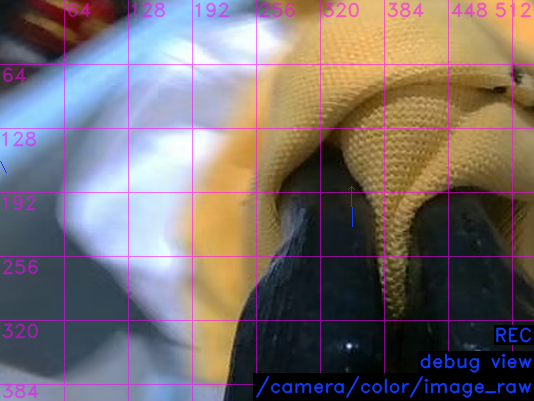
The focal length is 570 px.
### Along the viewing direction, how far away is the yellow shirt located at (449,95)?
3.2 inches

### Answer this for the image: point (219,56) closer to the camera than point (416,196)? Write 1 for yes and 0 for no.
0

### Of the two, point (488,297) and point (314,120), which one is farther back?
Point (314,120)

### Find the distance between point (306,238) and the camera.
2.7 inches

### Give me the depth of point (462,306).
2.4 inches

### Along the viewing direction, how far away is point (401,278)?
2.9 inches

